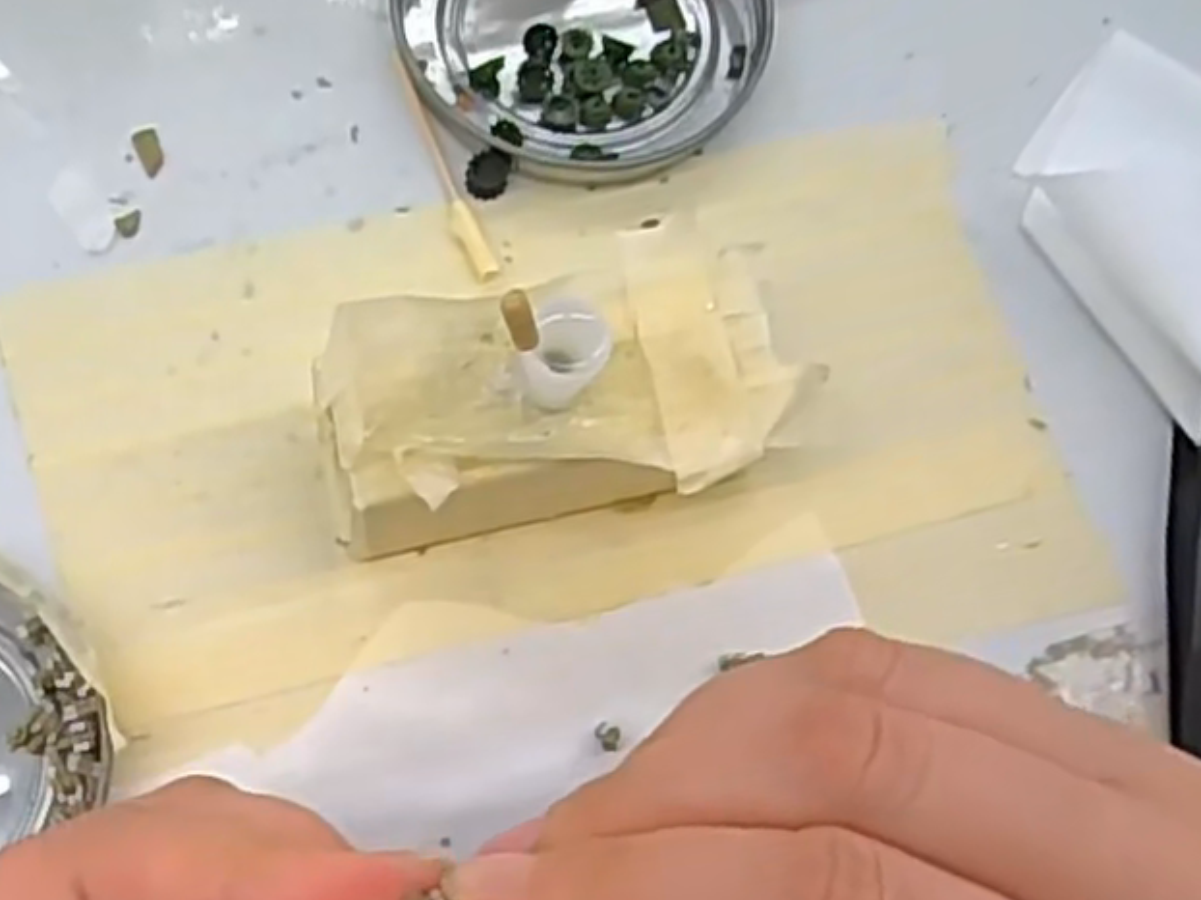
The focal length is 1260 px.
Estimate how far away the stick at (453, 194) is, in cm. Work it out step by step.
Opposite edges: (396, 64), (497, 277)
Physical size ~ 4.9 cm
Apparent size = sqrt((497 - 396)**2 + (277 - 64)**2) = 236 px
Depth = focal length * physical size / apparent size = 1260 * 4.9 / 236 = 26.2 cm
